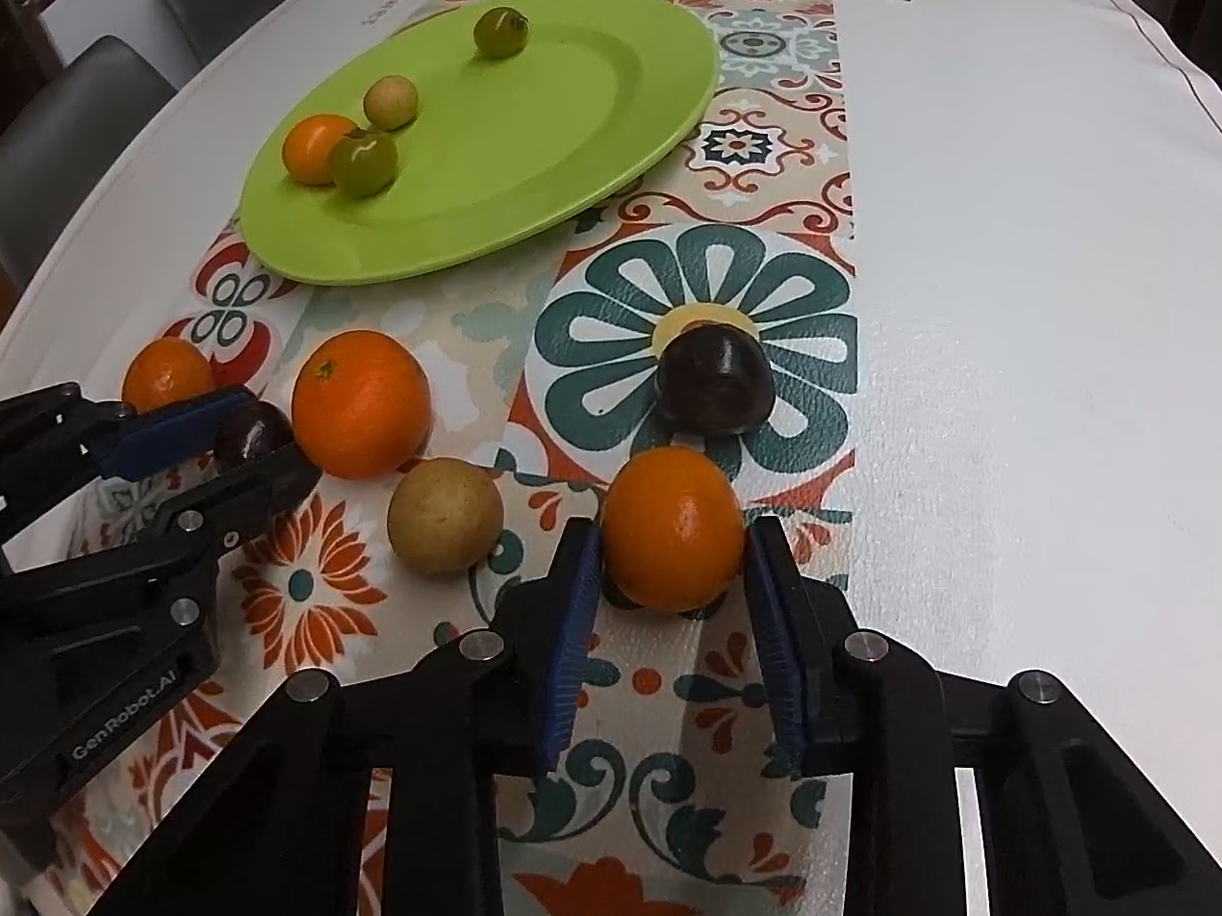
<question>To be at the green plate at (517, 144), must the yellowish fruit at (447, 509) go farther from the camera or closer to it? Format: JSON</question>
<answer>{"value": "farther"}</answer>
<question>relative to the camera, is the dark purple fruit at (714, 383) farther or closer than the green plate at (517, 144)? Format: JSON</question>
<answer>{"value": "closer"}</answer>
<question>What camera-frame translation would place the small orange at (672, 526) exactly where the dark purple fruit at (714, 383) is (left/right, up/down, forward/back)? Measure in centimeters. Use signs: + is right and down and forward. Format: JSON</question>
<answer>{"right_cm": 1.0, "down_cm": -2.7, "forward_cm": 2.4}</answer>
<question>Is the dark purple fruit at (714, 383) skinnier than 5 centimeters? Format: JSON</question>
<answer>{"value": true}</answer>
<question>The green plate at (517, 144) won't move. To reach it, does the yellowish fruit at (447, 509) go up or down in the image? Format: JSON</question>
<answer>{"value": "up"}</answer>
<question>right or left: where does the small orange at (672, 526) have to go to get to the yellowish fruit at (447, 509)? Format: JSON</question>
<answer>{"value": "left"}</answer>
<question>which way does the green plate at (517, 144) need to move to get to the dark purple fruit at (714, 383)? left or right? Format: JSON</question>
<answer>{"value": "right"}</answer>
